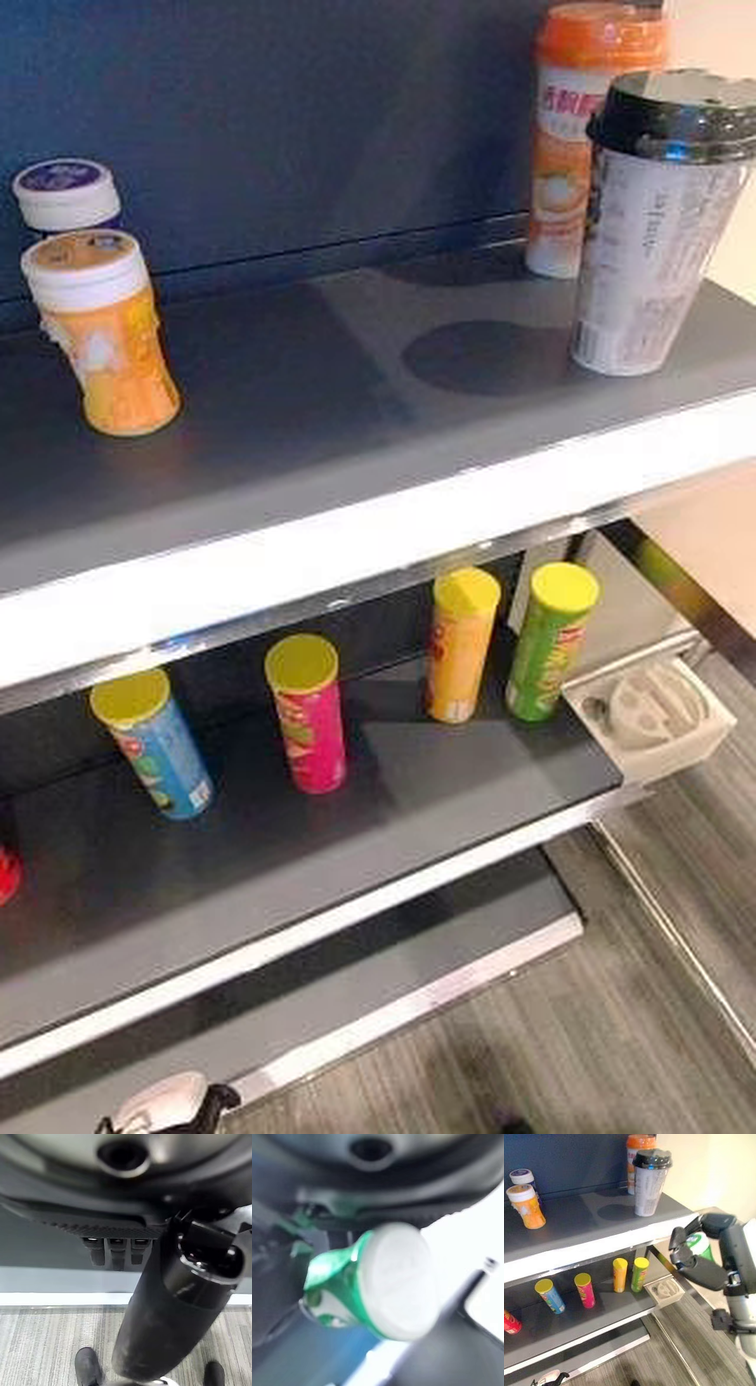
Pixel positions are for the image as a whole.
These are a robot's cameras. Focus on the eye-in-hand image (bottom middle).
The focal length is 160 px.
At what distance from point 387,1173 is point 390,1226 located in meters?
0.017

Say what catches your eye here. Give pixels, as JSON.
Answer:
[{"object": "white lid", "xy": [396, 1281]}]

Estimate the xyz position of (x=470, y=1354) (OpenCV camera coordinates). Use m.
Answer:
(0.226, 0.233, 0.377)

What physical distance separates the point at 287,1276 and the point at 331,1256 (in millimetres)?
21

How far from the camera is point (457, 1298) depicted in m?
0.469

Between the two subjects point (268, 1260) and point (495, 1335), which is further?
point (495, 1335)

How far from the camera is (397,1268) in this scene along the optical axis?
5.8 centimetres

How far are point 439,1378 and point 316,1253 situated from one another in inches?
16.92

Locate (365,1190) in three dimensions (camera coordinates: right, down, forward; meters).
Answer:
(-0.004, -0.023, 0.053)

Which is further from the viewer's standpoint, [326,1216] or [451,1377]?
[451,1377]

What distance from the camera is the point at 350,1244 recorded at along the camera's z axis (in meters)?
0.101

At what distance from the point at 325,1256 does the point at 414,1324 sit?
0.051 metres

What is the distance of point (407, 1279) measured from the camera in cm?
5.9

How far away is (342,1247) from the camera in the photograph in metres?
0.101

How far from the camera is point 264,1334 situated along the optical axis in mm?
60

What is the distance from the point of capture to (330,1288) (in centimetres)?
6.7

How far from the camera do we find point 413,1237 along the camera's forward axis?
0.201 feet

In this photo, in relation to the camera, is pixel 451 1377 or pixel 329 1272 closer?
pixel 329 1272
